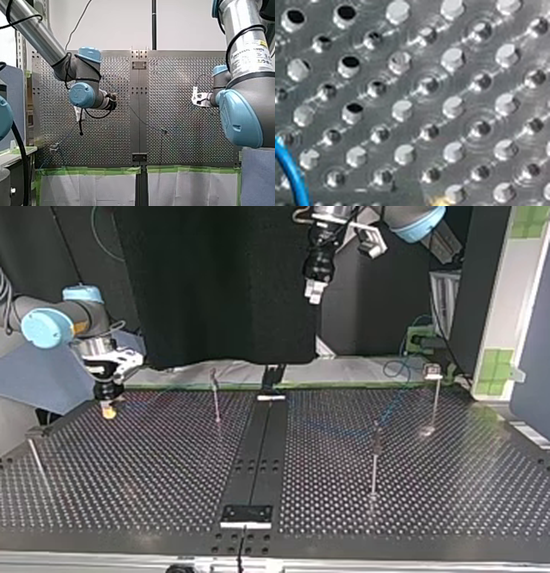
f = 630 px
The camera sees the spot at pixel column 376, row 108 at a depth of 25.6 cm.
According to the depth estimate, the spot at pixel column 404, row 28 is 24.4 cm from the camera.
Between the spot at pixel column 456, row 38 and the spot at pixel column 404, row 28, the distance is 2.0 cm.
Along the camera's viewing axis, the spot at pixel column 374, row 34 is 24.4 cm out.
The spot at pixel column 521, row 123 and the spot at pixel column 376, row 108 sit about 5.7 cm from each other.
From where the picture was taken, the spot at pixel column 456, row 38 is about 24.7 cm away.
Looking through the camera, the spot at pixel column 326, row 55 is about 24.7 cm away.
